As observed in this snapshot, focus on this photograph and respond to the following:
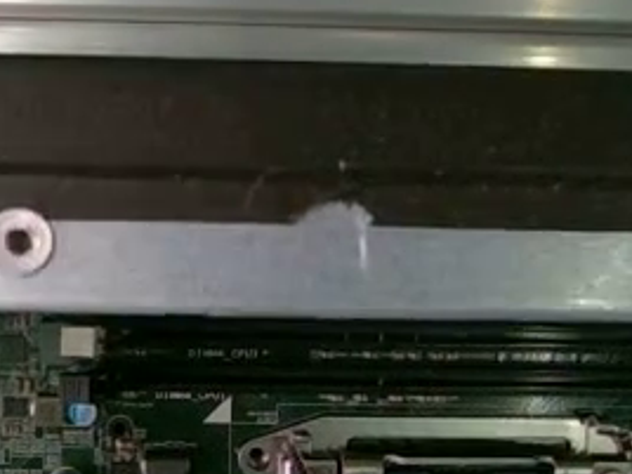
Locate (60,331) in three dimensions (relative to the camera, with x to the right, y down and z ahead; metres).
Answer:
(-0.059, 0.022, 0.212)

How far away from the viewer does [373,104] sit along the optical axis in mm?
67

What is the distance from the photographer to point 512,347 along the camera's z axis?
0.743 ft

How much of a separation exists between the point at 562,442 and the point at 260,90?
184mm

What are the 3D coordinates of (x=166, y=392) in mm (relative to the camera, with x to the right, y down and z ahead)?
(-35, 36, 217)

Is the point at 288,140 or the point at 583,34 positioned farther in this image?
the point at 583,34

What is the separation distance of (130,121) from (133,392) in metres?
0.16

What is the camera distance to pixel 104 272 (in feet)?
0.22

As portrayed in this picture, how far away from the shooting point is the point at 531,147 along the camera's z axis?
7.0cm

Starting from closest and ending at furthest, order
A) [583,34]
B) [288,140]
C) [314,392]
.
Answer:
[288,140] < [314,392] < [583,34]

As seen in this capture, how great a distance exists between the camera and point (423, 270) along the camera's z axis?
0.231 feet

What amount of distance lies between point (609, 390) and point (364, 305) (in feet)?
0.58

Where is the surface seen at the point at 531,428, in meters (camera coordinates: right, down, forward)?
(0.050, 0.044, 0.229)

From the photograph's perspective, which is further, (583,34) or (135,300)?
(583,34)

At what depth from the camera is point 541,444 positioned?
229 millimetres

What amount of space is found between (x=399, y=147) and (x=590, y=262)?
0.67 inches

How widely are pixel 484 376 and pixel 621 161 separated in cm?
16.1

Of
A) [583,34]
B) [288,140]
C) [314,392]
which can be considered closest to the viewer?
[288,140]

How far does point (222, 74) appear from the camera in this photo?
2.58 inches

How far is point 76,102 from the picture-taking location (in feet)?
0.21

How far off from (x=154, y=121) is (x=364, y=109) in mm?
15

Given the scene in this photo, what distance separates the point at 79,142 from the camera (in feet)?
0.21

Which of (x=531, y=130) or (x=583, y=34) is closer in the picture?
(x=531, y=130)
